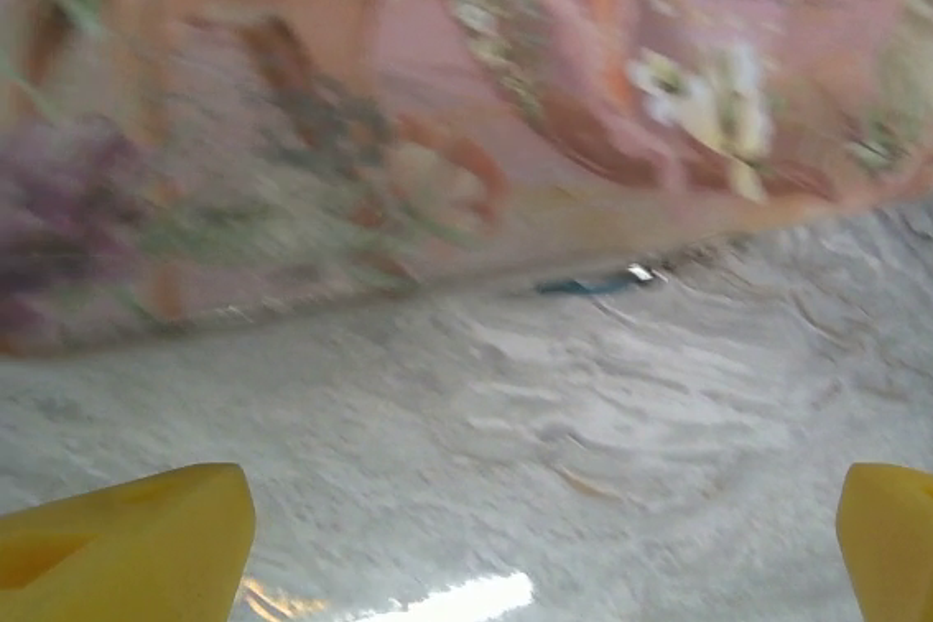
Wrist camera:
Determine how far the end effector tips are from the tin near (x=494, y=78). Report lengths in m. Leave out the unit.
0.062
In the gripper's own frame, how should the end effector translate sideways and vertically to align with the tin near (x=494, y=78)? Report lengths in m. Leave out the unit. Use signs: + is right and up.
(-0.008, 0.055)
